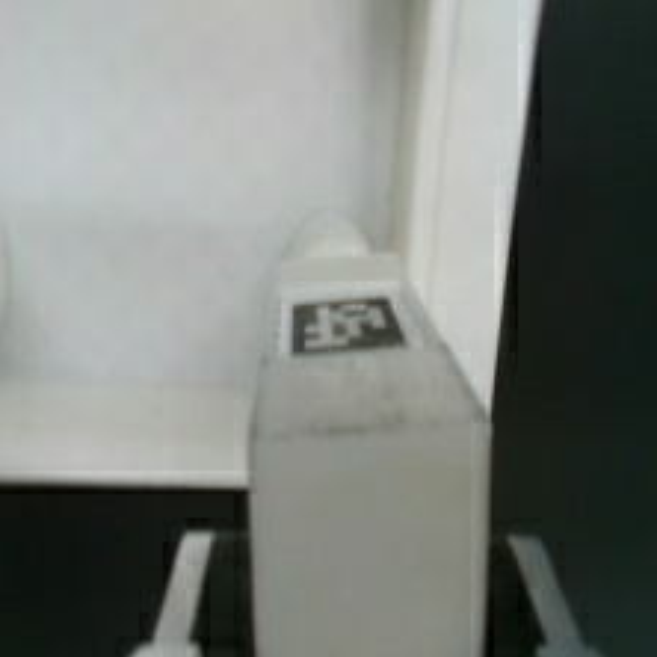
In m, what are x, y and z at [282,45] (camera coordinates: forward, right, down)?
(0.141, -0.014, -0.048)

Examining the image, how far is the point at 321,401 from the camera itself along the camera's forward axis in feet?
0.200

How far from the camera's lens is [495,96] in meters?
0.121

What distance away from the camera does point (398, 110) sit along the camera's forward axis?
0.141m

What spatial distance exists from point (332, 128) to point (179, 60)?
0.155 ft

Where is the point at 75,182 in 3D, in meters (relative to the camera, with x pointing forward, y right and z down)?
(0.144, -0.077, -0.025)

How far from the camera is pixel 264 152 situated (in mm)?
146

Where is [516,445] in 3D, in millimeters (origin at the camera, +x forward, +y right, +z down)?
(170, 68, 24)

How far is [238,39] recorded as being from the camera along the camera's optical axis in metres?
0.140

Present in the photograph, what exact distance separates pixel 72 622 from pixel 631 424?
0.682 feet

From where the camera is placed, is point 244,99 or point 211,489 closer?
point 244,99

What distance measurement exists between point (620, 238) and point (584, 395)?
3.3cm

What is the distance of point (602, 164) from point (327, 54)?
0.093 meters

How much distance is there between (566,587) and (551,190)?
0.089 meters

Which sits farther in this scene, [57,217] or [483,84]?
[57,217]

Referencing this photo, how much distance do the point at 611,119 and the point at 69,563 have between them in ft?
0.665

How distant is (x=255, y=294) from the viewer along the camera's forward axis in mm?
154

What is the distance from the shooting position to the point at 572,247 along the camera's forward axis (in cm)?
15.8

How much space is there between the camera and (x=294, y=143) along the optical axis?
5.76 inches

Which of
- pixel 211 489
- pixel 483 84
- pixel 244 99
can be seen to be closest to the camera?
pixel 483 84

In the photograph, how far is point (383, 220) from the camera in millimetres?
152

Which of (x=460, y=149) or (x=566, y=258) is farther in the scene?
(x=566, y=258)

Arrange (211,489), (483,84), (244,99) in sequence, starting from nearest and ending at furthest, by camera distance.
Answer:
(483,84), (244,99), (211,489)
